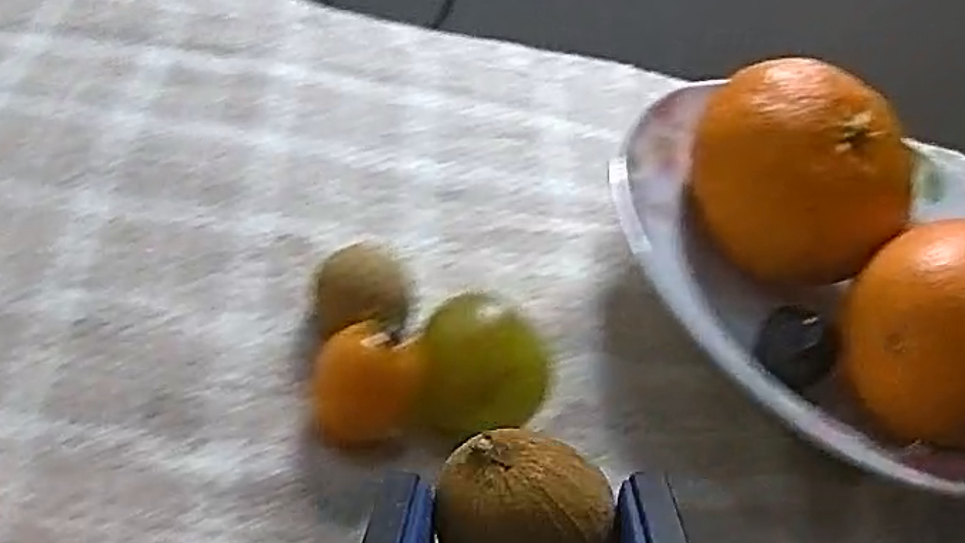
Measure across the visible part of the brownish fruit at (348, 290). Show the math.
True size ≈ 2.4 cm
Edges: (313, 293), (408, 285)
Size in pixels = √((408 − 313)² + (293 − 285)²) = 95 px
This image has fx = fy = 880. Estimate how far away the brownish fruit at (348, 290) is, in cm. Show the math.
Distance from the camera = focal length × true size / size in pixels = 880 × 2.4 / 95 = 22.2 cm
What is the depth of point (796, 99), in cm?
24.8
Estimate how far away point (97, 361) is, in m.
0.196
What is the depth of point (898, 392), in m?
0.218
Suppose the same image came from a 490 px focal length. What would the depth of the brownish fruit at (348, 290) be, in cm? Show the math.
Distance from the camera = focal length × true size / size in pixels = 490 × 2.4 / 95 = 12.4 cm
